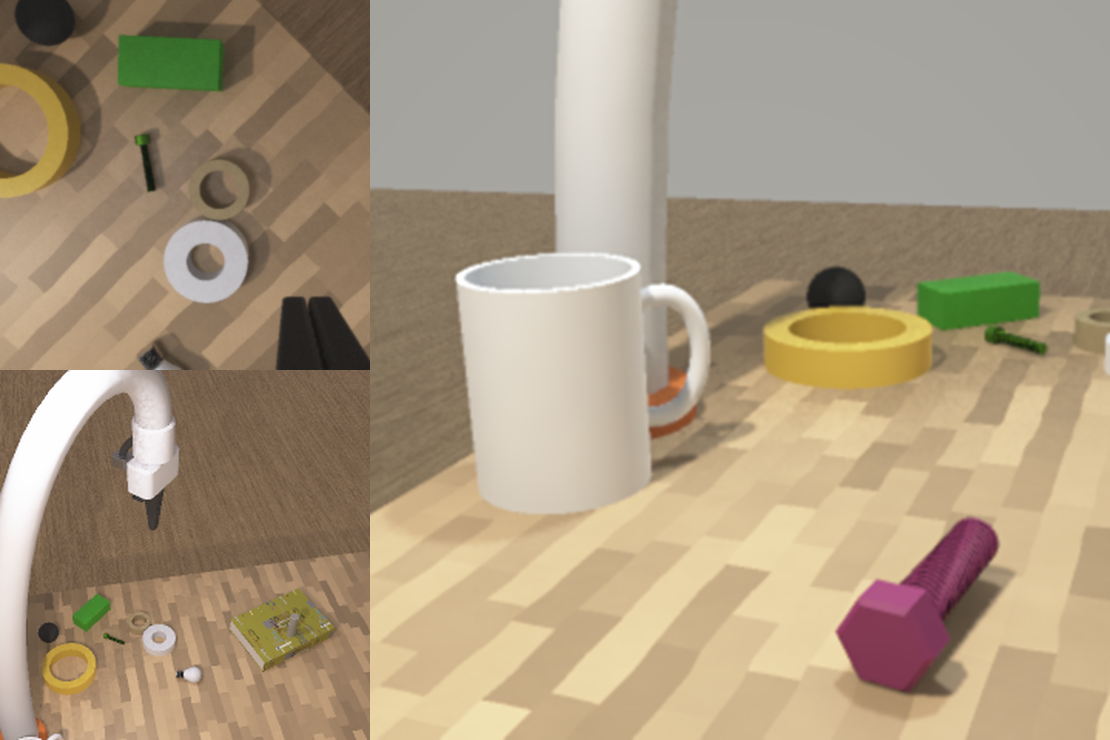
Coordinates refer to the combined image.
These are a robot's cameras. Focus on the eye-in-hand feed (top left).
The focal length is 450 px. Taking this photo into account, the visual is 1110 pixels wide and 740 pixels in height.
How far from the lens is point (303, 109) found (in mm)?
361

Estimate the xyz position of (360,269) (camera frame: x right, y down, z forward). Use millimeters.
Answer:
(151, 73, 372)

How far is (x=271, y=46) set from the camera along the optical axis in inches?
14.13

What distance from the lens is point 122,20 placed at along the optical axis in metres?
0.380

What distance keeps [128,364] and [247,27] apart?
0.312 metres

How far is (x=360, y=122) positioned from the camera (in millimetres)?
354

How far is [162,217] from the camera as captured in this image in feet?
1.306

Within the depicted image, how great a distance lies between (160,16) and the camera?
0.373 m

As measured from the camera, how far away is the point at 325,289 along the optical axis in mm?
380

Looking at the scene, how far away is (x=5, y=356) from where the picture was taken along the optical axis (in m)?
0.444

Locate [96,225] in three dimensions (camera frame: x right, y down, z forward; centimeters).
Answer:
(-7.3, 3.5, 41.0)

